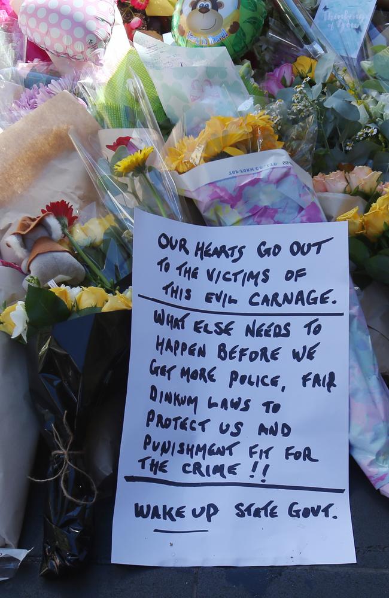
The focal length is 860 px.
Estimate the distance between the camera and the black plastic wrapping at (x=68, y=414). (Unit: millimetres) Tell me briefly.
Roughly 1036 mm from the viewpoint.
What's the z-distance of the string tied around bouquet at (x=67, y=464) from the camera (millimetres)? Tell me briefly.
It's 1024 mm away.
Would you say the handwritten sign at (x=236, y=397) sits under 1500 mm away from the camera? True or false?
True
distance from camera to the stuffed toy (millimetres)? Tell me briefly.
About 1116 mm from the camera.
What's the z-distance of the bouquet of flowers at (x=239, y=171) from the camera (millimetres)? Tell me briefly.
About 1114 mm from the camera.
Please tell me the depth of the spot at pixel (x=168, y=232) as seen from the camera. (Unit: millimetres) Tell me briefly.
Roughly 1095 mm from the viewpoint.
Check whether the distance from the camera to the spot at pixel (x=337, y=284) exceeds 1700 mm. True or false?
False
